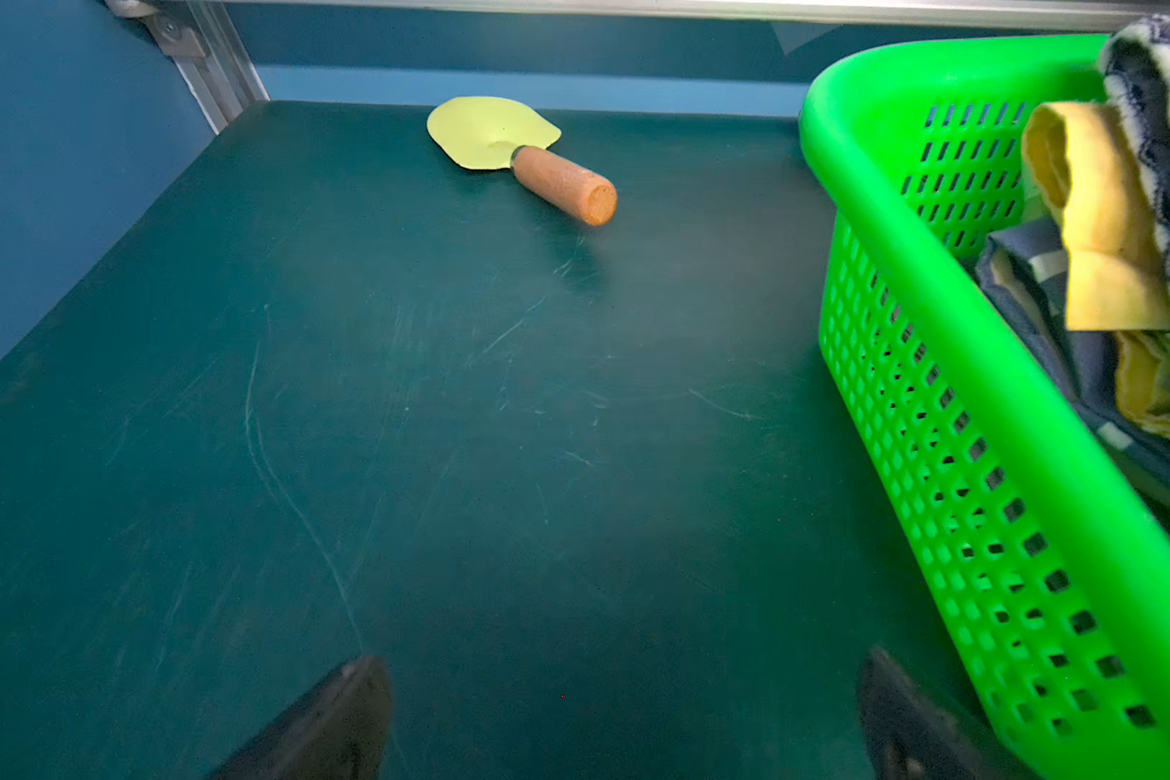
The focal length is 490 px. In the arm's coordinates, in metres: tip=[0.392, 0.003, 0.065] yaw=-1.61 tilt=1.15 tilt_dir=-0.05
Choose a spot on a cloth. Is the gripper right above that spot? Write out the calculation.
Cloth: pixel (1075, 149)
Spot straight below the gripper: (624, 682)
Gap right in the picture ~ 0.148 m
Gap up in the picture ~ 0.131 m
Picture right, in the arm's axes = (cos(yaw), sin(yaw)) = (cos(-1.61), sin(-1.61)) = (-0.039, -0.999)
Picture up, in the arm's axes = (-sin(yaw), cos(yaw)) = (0.999, -0.039)
Move = gap right * picture right + gap up * picture up = 0.148 * (-0.039, -0.999) + 0.131 * (0.999, -0.039) = (0.125, -0.153) m
Target = tip + move = (0.392, 0.003) + (0.125, -0.153) = (0.517, -0.150) m
Distance to move = sqrt(0.125**2 + (-0.153)**2) = 0.198 m
Lined up (within 0.02 m)? 0.198 >= 0.02, so no
